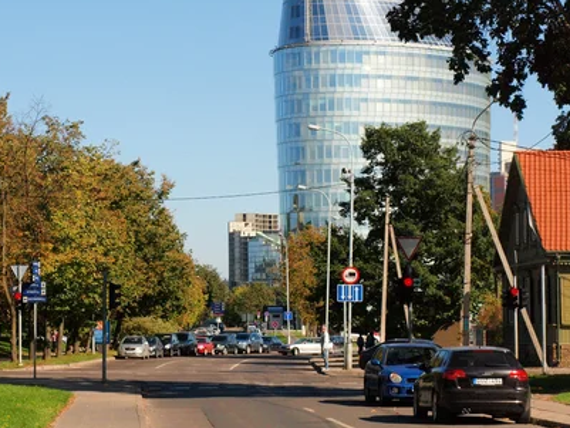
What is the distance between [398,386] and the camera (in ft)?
99.7

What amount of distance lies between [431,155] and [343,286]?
1767cm

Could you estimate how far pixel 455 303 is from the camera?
66.6m

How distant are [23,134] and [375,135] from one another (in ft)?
59.5

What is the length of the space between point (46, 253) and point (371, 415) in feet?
132

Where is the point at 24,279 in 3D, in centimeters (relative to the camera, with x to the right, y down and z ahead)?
(-947, 238, 4702)

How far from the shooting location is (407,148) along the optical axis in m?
67.4

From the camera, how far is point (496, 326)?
77.0m

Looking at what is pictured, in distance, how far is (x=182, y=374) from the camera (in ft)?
176

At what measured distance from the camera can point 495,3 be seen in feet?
112

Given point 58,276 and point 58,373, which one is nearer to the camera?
point 58,373

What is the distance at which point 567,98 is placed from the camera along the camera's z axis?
3641cm

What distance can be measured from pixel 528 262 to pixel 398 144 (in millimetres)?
11466

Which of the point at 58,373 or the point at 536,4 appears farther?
the point at 58,373

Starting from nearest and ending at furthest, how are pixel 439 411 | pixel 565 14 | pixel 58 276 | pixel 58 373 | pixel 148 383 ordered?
pixel 439 411 → pixel 565 14 → pixel 148 383 → pixel 58 373 → pixel 58 276

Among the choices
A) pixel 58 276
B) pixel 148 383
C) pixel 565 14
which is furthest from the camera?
pixel 58 276

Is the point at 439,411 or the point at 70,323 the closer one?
the point at 439,411

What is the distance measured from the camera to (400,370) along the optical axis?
30328 mm

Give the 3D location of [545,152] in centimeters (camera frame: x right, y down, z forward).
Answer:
(1125, -264, 5639)

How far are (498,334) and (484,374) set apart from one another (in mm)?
48739

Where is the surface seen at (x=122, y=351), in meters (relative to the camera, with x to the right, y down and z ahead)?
(-9.85, 8.38, 78.64)

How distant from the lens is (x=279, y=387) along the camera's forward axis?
42.3m

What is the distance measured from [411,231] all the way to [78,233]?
1710 cm
